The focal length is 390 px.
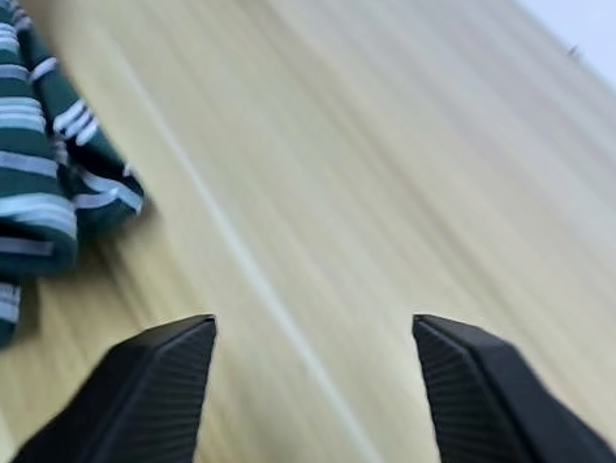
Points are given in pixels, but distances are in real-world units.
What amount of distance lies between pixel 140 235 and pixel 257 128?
97mm

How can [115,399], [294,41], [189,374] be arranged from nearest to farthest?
[115,399] < [189,374] < [294,41]

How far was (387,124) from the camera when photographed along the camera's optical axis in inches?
11.25

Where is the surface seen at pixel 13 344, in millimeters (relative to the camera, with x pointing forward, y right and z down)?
(124, -94, 36)

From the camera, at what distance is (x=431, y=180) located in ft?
0.867

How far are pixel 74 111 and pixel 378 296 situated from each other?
0.520 feet

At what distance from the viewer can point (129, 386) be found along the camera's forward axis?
0.061 metres

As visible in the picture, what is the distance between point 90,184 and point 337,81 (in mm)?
191

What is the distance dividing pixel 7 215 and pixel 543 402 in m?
0.155

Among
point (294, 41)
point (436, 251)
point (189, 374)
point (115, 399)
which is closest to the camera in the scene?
point (115, 399)

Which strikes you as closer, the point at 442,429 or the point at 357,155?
the point at 442,429

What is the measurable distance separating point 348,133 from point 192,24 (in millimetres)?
118

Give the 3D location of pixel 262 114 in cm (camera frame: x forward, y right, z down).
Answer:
(24.0, -2.6, -6.6)

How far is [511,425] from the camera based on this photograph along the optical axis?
2.12 inches

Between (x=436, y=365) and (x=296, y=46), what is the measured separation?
0.904 feet

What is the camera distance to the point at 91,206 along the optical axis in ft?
0.519

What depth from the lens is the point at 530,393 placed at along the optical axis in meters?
0.058

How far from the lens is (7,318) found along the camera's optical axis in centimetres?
12.4

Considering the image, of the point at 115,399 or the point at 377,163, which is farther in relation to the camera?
the point at 377,163

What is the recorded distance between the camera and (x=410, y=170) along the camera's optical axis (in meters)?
0.262

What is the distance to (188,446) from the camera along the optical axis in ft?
0.253

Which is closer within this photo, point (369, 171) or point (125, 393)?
point (125, 393)

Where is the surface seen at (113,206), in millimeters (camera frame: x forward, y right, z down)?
(162, -77, -9)
